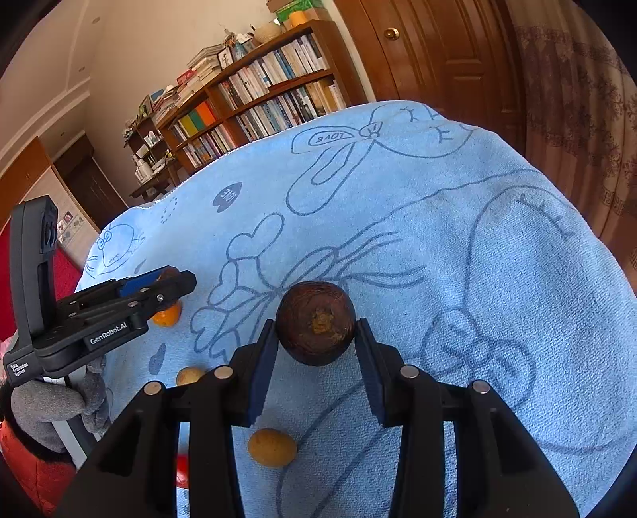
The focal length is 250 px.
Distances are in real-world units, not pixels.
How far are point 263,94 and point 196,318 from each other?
1.365 metres

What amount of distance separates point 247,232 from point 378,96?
1.228m

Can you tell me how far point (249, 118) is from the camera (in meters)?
1.302

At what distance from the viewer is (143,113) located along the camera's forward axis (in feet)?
5.553

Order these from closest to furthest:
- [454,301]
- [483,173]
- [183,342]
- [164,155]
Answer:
1. [454,301]
2. [483,173]
3. [183,342]
4. [164,155]

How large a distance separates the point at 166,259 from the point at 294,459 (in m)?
0.338

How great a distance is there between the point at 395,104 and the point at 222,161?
14.49 inches

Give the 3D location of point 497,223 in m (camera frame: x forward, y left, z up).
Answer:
(0.137, -0.129, 0.027)

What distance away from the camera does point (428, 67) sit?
807 millimetres

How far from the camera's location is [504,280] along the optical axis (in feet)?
0.384

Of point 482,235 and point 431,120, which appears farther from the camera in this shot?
point 431,120

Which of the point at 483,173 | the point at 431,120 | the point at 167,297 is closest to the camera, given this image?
the point at 167,297

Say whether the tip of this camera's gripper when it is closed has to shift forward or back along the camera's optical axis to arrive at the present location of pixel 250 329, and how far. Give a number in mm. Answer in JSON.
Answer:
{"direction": "forward", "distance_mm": 58}

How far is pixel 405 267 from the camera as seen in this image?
166 millimetres

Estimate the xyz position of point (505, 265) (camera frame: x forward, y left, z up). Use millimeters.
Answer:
(120, -119, -2)

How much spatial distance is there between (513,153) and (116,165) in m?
5.122

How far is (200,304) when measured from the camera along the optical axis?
0.771 feet

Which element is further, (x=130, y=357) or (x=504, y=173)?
(x=130, y=357)

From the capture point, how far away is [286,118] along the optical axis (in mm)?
1218

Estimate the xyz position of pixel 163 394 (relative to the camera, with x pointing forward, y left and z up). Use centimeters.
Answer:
(5.9, 4.9, -4.2)

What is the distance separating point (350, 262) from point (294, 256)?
0.056 metres

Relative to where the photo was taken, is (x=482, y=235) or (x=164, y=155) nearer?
(x=482, y=235)

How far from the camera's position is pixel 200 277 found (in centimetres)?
26.5

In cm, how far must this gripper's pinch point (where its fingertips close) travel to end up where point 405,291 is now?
6.7

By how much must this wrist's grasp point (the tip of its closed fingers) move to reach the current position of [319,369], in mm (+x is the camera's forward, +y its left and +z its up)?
(14, -1, -31)

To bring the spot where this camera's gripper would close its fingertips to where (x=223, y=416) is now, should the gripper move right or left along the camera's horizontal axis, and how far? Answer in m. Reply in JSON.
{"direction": "left", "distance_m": 0.027}

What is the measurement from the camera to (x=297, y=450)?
0.370 feet
